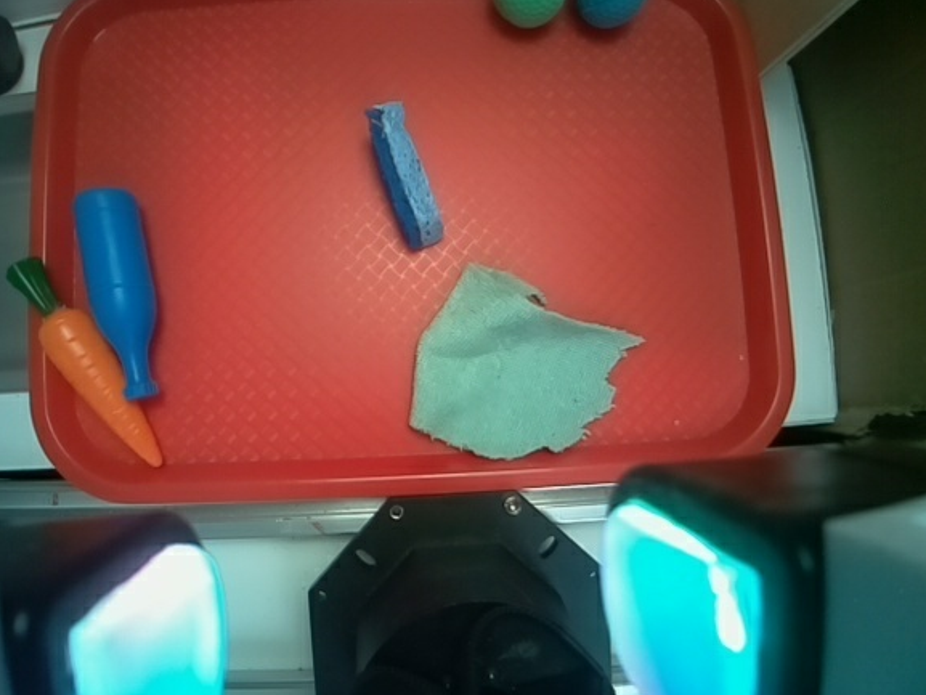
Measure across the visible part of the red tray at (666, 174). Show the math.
Actual size ≈ 40.7 cm
Opposite edges: (31, 234), (780, 234)
Apparent size = 780 - 31 = 749 px
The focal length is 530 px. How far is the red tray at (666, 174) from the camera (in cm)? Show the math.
Depth = focal length * actual size / apparent size = 530 * 40.7 / 749 = 28.8 cm
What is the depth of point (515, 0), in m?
0.273
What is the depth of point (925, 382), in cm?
24.1
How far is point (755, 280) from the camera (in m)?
0.287
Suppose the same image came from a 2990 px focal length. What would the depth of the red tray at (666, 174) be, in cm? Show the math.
Depth = focal length * actual size / apparent size = 2990 * 40.7 / 749 = 162.5 cm
